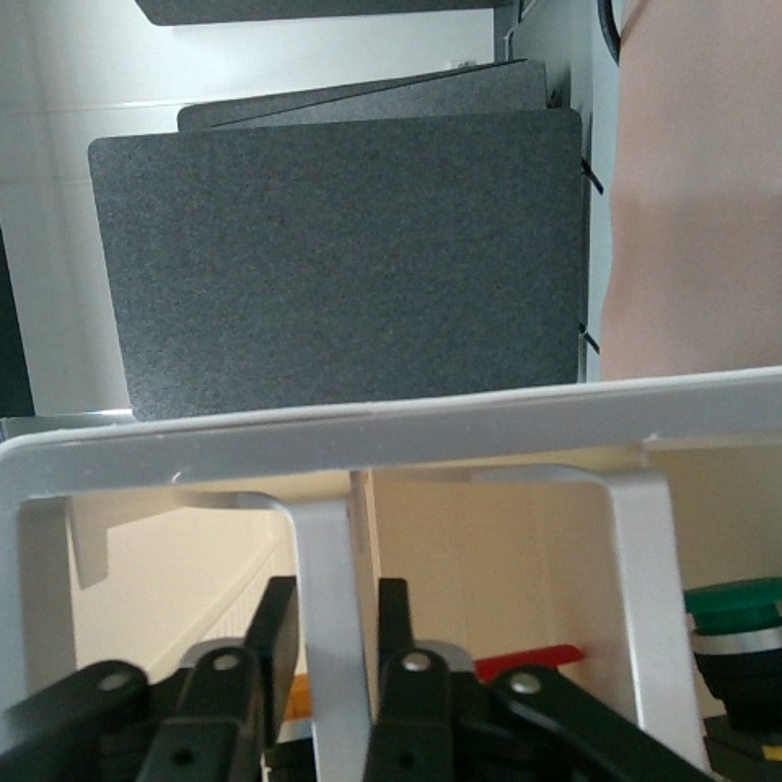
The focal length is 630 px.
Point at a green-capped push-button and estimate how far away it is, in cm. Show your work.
Location: (738, 606)
Edges: (742, 580), (748, 630)
Apparent size = √((748 − 742)² + (630 − 580)²) = 50 px
Real size ≈ 1.4 cm
Distance = focal length × real size ÷ apparent size = 630 × 1.4 ÷ 50 = 17.6 cm
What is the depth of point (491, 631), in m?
0.207
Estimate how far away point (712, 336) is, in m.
0.387
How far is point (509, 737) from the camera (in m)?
0.106
